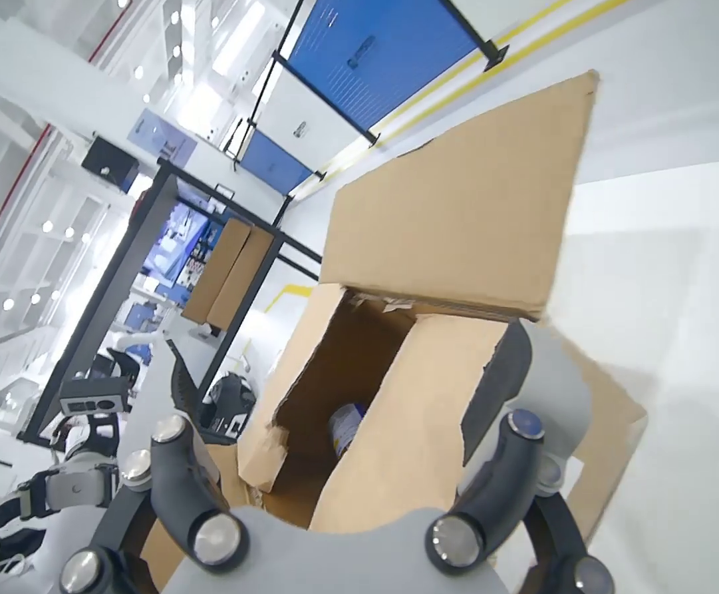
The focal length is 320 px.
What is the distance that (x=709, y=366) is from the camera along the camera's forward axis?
20.8 centimetres

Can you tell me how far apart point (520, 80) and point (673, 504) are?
205.6 cm

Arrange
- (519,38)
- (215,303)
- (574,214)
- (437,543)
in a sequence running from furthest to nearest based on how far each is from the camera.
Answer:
1. (519,38)
2. (215,303)
3. (574,214)
4. (437,543)

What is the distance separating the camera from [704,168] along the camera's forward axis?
262 mm

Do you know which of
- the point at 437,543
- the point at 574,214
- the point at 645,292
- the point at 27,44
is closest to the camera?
the point at 437,543

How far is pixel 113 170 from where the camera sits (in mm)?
3070

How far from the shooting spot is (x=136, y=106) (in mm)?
3094

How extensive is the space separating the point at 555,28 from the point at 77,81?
3.967 meters

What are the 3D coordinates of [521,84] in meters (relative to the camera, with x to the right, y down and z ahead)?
(0.848, -1.100, 1.647)

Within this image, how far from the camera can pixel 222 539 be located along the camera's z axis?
0.052 metres

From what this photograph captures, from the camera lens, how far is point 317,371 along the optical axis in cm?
41.5

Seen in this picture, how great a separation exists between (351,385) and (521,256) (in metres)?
0.317

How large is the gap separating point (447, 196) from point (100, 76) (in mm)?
4245

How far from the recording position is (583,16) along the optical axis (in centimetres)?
145.8

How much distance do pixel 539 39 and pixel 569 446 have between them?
2296 millimetres

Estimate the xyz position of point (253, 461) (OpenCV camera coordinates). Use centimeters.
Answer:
(-10.8, 17.0, 32.4)

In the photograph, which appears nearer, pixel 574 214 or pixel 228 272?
pixel 574 214

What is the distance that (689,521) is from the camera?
0.595ft

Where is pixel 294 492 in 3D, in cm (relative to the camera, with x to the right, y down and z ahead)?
(-7.1, 21.5, 34.6)

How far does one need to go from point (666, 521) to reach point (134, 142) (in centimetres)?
419.7

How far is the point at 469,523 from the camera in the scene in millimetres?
57

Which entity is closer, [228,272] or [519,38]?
[228,272]
